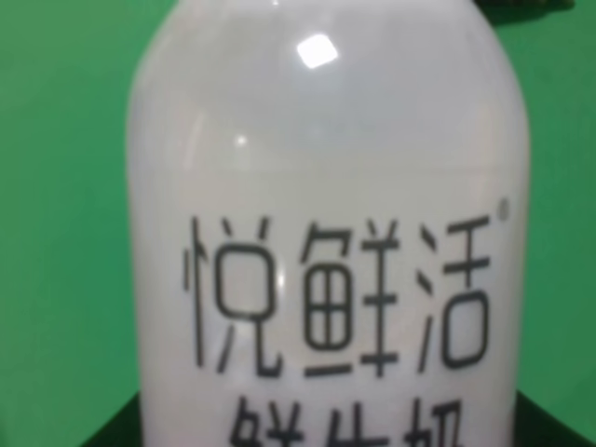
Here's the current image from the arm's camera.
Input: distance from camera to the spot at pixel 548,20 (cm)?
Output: ~39.3 centimeters
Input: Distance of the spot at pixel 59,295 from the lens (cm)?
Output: ~34.3 centimeters
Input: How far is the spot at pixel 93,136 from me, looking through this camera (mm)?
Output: ~371 millimeters
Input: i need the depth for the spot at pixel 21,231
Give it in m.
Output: ~0.353 meters
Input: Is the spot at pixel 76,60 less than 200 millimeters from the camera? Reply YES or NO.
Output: NO
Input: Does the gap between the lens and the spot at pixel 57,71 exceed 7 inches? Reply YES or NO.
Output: YES
